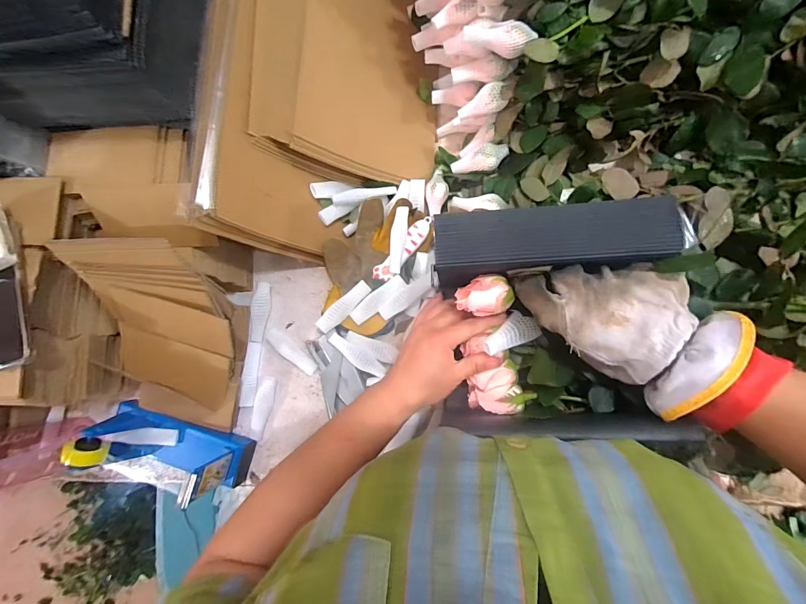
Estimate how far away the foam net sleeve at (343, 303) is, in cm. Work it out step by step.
Edges: (319, 330), (367, 284)
True span ≈ 9.5 cm
Span in pixels = √((367 − 319)² + (330 − 284)²) = 66 px
Focal length ≈ 370 px
Distance from the camera = focal length × true span / span in pixels = 370 × 9.5 / 66 = 53.3 cm
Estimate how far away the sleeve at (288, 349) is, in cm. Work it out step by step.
Edges: (266, 332), (317, 370)
True span ≈ 9.5 cm
Span in pixels = √((317 − 266)² + (370 − 332)²) = 64 px
Distance from the camera = focal length × true span / span in pixels = 370 × 9.5 / 64 = 54.9 cm
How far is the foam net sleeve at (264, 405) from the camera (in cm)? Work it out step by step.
Edges: (271, 377), (254, 440)
True span ≈ 9.6 cm
Span in pixels = √((271 − 254)² + (440 − 377)²) = 65 px
Distance from the camera = focal length × true span / span in pixels = 370 × 9.6 / 65 = 54.6 cm
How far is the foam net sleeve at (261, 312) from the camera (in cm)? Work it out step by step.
Edges: (264, 281), (254, 342)
True span ≈ 9.4 cm
Span in pixels = √((264 − 254)² + (342 − 281)²) = 62 px
Distance from the camera = focal length × true span / span in pixels = 370 × 9.4 / 62 = 56.1 cm
